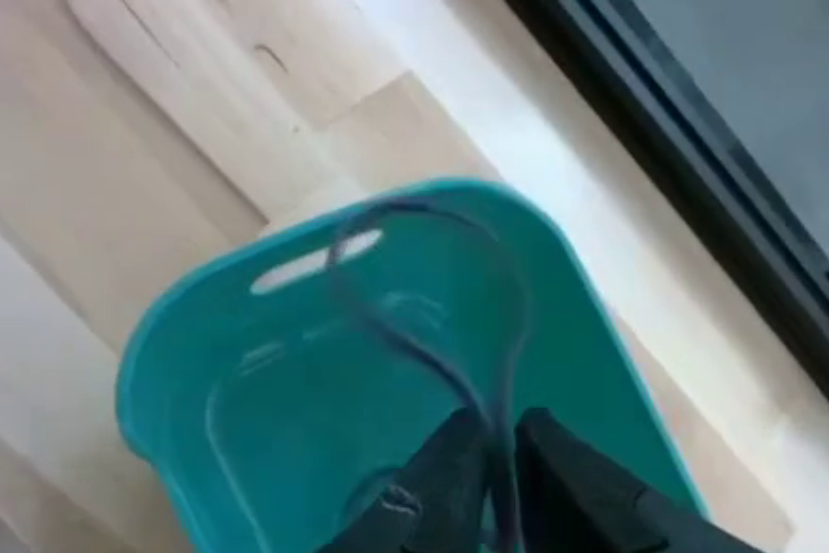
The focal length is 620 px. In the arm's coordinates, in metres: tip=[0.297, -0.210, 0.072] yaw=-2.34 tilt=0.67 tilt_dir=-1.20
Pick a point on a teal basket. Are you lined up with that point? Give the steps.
Teal basket: pixel (270, 404)
Spot straight below the gripper: (400, 457)
Gap right in the image ≈ -0.039 m
Gap up in the image ≈ 0.014 m
Image right, in the arm's axes = (cos(yaw), sin(yaw)) = (cos(-2.34), sin(-2.34)) = (-0.696, -0.718)
Image up, in the arm's axes = (-sin(yaw), cos(yaw)) = (0.718, -0.696)
Move = gap right * image right + gap up * image up = -0.039 * (-0.696, -0.718) + 0.014 * (0.718, -0.696) = (0.037, 0.018) m
New position = tip + move = (0.297, -0.210) + (0.037, 0.018) = (0.334, -0.192) m
Distance to move = sqrt(0.037^2 + 0.018^2) = 0.041 m
Lined up (within 0.02 m)? 0.041 >= 0.02, so no
